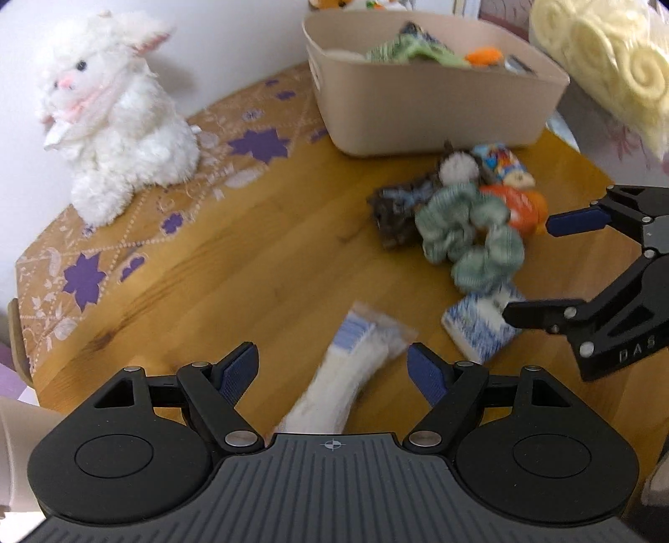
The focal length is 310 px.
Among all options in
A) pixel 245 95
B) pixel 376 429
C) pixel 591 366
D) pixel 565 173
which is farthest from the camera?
pixel 245 95

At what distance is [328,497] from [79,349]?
30.3 centimetres

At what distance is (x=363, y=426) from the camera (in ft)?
0.65

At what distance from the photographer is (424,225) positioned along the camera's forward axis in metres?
0.23

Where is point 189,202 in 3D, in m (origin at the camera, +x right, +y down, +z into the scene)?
(-0.155, -0.082, 0.296)

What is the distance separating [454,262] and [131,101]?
33.3 centimetres

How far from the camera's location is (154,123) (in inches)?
9.58

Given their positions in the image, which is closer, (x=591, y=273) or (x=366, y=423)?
(x=366, y=423)

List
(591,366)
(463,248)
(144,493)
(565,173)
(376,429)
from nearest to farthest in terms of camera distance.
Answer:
(144,493), (591,366), (376,429), (463,248), (565,173)

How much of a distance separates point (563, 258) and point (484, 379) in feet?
0.85

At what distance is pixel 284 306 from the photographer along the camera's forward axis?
242 millimetres

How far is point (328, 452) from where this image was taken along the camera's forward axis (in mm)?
59

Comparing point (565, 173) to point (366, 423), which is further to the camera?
point (565, 173)

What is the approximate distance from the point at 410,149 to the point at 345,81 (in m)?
0.11

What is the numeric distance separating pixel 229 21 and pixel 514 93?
37.9 cm

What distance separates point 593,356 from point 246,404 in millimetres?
218

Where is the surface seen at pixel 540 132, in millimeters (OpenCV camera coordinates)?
(256, -187, 300)

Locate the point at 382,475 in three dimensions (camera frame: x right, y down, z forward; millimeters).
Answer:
(9, 38, 52)

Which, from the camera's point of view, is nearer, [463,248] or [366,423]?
[366,423]

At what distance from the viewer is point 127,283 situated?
0.25 metres

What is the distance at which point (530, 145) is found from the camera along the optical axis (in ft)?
1.11

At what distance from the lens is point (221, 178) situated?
30.9 cm

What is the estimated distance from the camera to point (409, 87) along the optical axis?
22.2cm
